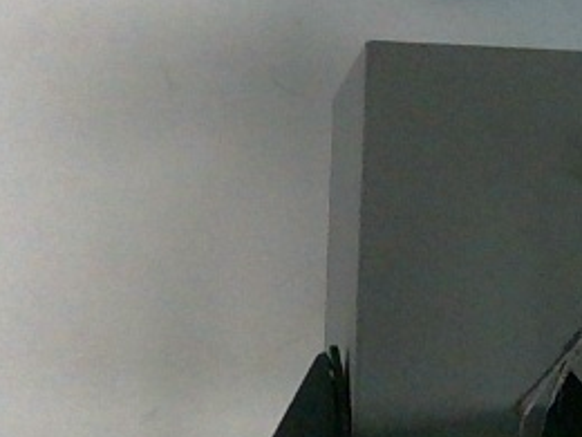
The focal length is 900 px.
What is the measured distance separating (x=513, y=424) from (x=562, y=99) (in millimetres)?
33

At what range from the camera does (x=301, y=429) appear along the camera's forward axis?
3.45 inches

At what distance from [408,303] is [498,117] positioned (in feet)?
0.07

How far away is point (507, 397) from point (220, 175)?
16.8cm

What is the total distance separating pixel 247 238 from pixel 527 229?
16.3 centimetres

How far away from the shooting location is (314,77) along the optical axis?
249mm

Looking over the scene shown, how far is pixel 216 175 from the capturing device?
0.25 m

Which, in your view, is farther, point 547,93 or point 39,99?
point 39,99

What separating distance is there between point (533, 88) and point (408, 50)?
1.3 centimetres

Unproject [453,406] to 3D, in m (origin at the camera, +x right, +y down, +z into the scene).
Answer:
(0.016, 0.019, 0.089)

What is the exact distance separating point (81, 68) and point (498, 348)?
7.53 inches

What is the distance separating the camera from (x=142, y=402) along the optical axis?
0.809 ft

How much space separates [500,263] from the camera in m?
0.09

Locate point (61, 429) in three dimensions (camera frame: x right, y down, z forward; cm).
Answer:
(-6.2, 5.7, 24.8)

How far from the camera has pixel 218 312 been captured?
0.811ft

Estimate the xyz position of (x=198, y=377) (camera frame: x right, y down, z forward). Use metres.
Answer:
(-0.025, 0.043, 0.246)

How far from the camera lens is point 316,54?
0.818 feet

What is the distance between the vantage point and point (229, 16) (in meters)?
0.25

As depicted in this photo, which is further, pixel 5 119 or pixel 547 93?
pixel 5 119

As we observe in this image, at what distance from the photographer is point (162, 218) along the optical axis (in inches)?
9.82
